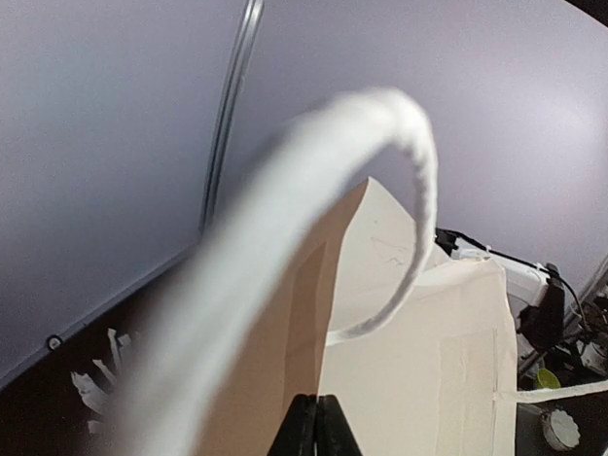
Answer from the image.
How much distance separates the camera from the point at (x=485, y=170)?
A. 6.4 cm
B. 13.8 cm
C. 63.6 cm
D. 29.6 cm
C.
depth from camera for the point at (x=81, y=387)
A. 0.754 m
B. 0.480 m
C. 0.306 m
B.
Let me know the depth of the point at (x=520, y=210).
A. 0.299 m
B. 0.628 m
B.
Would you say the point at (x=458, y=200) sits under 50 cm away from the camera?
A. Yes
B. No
B.
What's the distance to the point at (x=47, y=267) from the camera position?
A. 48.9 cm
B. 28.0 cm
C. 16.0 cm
A.
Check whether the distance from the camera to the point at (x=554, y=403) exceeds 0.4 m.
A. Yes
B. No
A.
